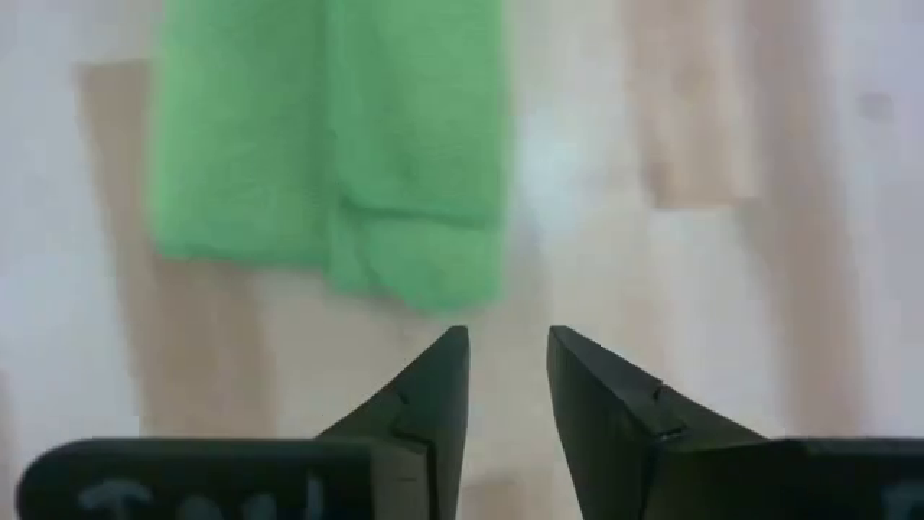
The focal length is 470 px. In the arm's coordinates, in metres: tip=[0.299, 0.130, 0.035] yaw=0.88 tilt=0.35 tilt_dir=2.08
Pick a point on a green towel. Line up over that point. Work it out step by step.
Green towel: at (328, 159)
Going straight down, the gripper lands at: (476, 311)
Error right in the image ≈ -0.048 m
Error up in the image ≈ 0.050 m
Image right, in the arm's axes = (cos(yaw), sin(yaw)) = (cos(0.88), sin(0.88)) = (0.637, 0.771)
Image up, in the arm's axes = (-sin(yaw), cos(yaw)) = (-0.771, 0.637)
Move = error right · image right + error up · image up = -0.048 · (0.637, 0.771) + 0.050 · (-0.771, 0.637) = (-0.069, -0.005) m
Target = tip + move = (0.299, 0.130) + (-0.069, -0.005) = (0.230, 0.125) m
Distance to move = √((-0.069)² + (-0.005)²) = 0.069 m
Lined up before moving (within 0.02 m)? 0.069 ≥ 0.02, so no
